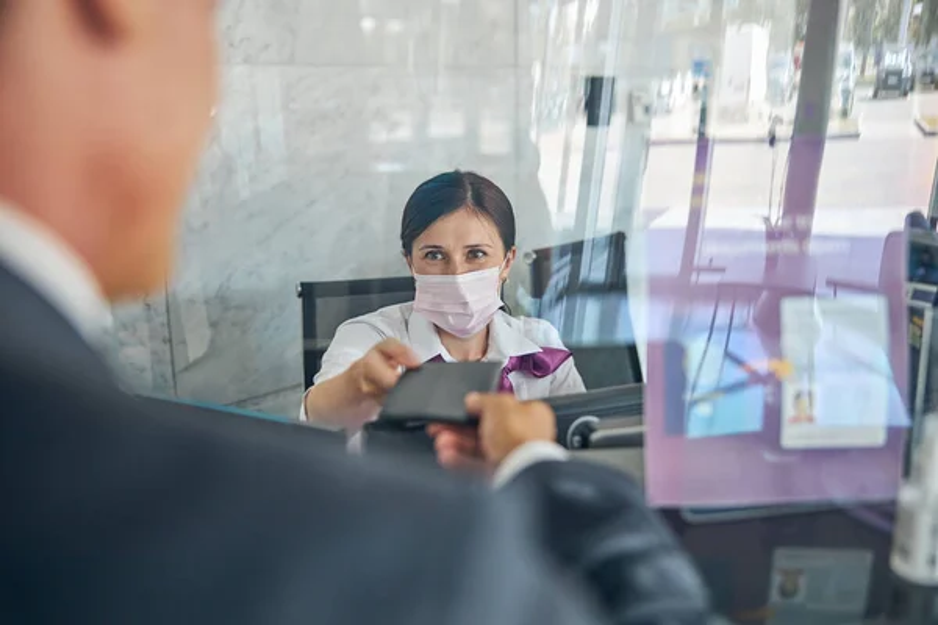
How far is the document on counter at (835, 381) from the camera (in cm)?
74.9
